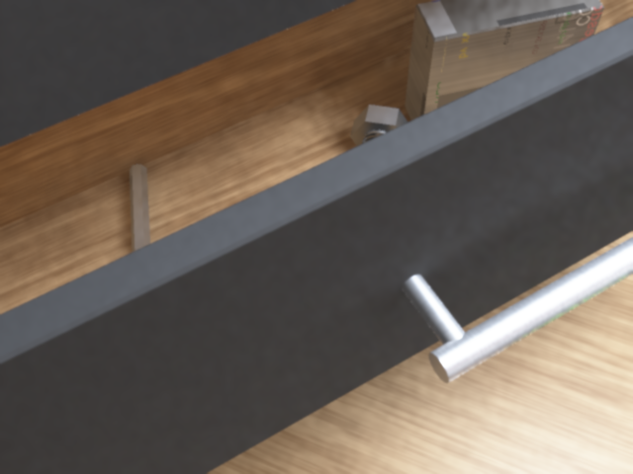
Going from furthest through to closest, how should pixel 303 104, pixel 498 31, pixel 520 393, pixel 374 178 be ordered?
1. pixel 520 393
2. pixel 303 104
3. pixel 498 31
4. pixel 374 178

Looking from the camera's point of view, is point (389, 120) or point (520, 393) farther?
point (520, 393)

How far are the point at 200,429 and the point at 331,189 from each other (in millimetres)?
109

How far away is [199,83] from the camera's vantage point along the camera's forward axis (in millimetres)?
345

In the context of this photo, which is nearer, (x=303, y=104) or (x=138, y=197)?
(x=138, y=197)

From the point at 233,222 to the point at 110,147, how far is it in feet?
0.621

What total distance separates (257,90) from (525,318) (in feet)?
0.639

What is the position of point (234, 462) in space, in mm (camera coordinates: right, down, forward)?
(-51, 141, 456)

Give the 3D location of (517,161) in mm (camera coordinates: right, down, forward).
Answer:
(61, -23, 220)

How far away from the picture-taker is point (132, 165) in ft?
1.172

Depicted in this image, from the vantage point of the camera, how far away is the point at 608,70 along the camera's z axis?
0.207 metres

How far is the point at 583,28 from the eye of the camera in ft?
1.084

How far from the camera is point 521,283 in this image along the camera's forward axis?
0.311 metres

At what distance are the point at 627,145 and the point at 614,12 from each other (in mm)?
198

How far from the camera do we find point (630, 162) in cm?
27.0

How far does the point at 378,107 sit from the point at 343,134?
0.030 m

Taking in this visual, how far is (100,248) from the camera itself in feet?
1.117

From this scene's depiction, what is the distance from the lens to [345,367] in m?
0.276

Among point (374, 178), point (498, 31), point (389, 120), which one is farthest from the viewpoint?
point (389, 120)

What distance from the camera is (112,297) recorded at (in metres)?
0.168

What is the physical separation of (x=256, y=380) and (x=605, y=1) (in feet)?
1.048

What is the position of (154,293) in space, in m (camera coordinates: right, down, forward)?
(-0.038, 0.013, 0.172)
